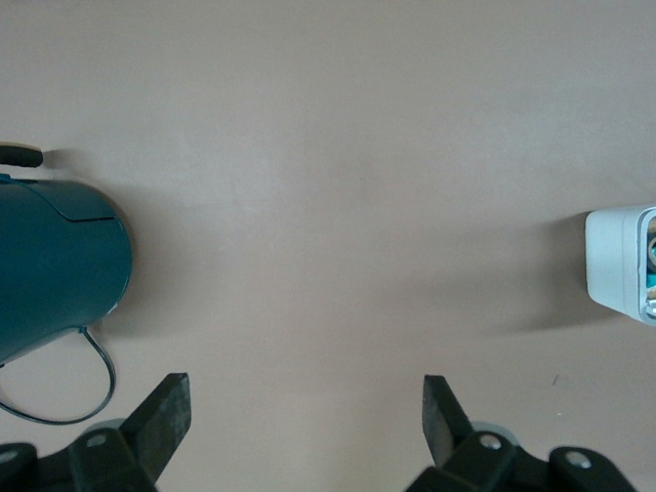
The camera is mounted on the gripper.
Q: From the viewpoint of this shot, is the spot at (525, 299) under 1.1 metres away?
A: yes
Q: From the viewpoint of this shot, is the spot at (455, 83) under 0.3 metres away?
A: no
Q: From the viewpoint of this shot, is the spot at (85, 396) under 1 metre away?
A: yes
